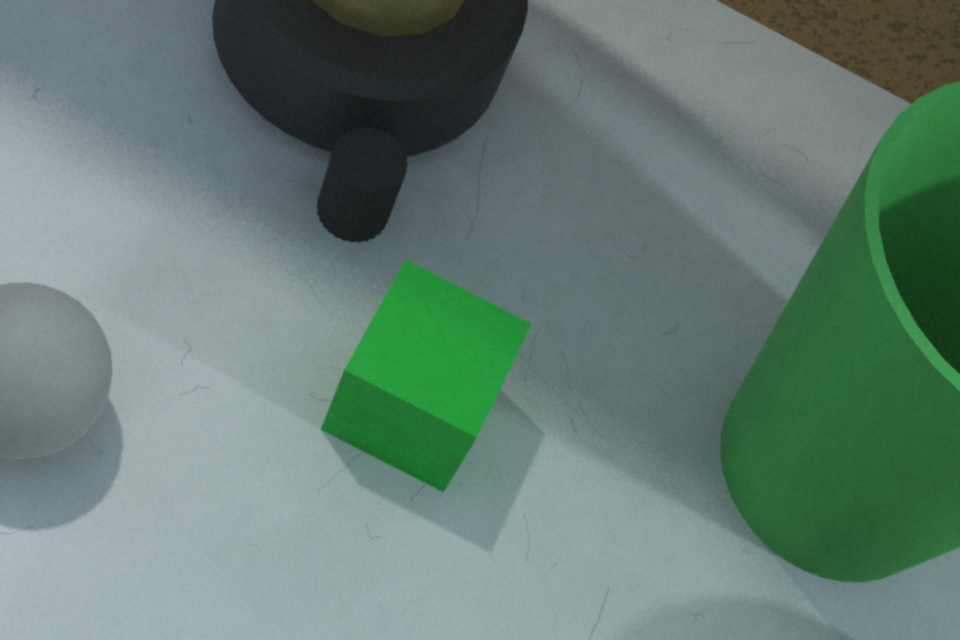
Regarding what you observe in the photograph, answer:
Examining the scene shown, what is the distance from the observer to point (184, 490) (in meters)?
0.378

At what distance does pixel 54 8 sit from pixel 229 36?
0.052 m

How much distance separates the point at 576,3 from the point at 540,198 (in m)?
0.072

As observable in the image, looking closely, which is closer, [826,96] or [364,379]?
[364,379]

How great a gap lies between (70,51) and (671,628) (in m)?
0.218

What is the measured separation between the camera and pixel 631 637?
388 millimetres

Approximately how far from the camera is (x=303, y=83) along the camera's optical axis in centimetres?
40.7

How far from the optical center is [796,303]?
1.198ft

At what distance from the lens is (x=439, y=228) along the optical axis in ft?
1.410

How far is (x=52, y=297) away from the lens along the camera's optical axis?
0.353 metres

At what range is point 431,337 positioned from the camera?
374 mm

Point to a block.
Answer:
(425,376)

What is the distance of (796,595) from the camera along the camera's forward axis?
405 mm

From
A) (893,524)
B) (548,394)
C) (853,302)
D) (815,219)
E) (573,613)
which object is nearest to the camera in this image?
(853,302)

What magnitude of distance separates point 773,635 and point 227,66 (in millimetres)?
206

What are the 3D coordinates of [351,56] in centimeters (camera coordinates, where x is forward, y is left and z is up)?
(40.5, 3.3, 6.7)

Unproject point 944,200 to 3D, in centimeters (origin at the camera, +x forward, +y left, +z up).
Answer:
(37.9, -11.0, 2.8)

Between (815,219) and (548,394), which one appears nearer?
(548,394)
